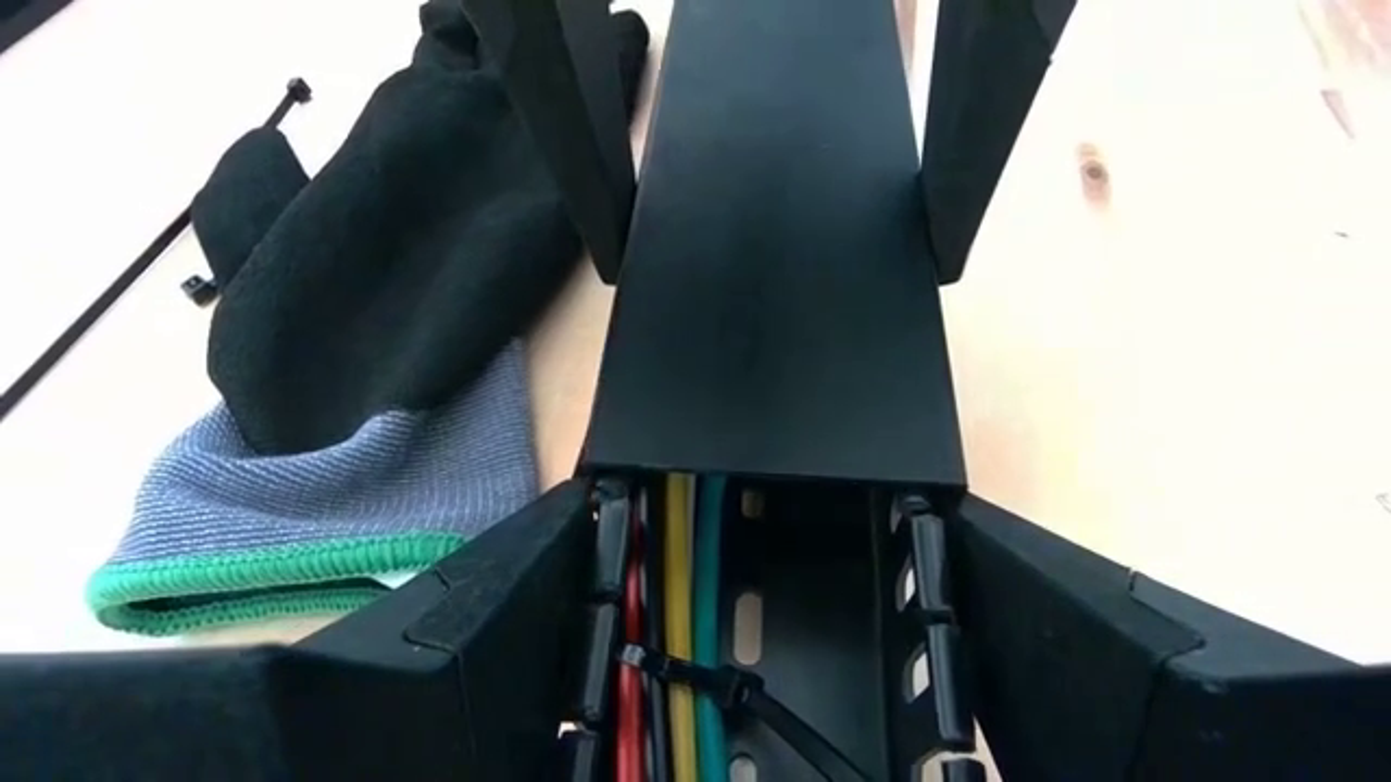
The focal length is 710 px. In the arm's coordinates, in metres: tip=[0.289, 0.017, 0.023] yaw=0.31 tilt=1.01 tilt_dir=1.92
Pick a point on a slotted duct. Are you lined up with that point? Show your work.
Slotted duct: pixel (777, 285)
Spot straight below the gripper: (767, 521)
Offset right in the picture ≈ 0.003 m
Offset up in the picture ≈ 0.028 m
Picture right, in the arm's axes = (cos(yaw), sin(yaw)) = (cos(0.31), sin(0.31)) = (0.952, 0.305)
Picture up, in the arm's axes = (-sin(yaw), cos(yaw)) = (-0.305, 0.952)
Move = offset right × picture right + offset up × picture up = 0.003 × (0.952, 0.305) + 0.028 × (-0.305, 0.952) = (-0.006, 0.028) m
New position = tip + move = (0.289, 0.017) + (-0.006, 0.028) = (0.283, 0.045) m
Distance to move = √((-0.006)² + 0.028²) = 0.029 m
Lined up (within 0.02 m)? 0.029 ≥ 0.02, so no
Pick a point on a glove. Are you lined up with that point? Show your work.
Glove: pixel (351, 370)
Spot straight below the gripper: (767, 521)
Offset right in the picture ≈ -0.088 m
Offset up in the picture ≈ 0.048 m
Picture right, in the arm's axes = (cos(yaw), sin(yaw)) = (cos(0.31), sin(0.31)) = (0.952, 0.305)
Picture up, in the arm's axes = (-sin(yaw), cos(yaw)) = (-0.305, 0.952)
Move = offset right × picture right + offset up × picture up = -0.088 × (0.952, 0.305) + 0.048 × (-0.305, 0.952) = (-0.098, 0.019) m
New position = tip + move = (0.289, 0.017) + (-0.098, 0.019) = (0.191, 0.036) m
Distance to move = √((-0.098)² + 0.019²) = 0.100 m
Lined up (within 0.02 m)? 0.100 ≥ 0.02, so no
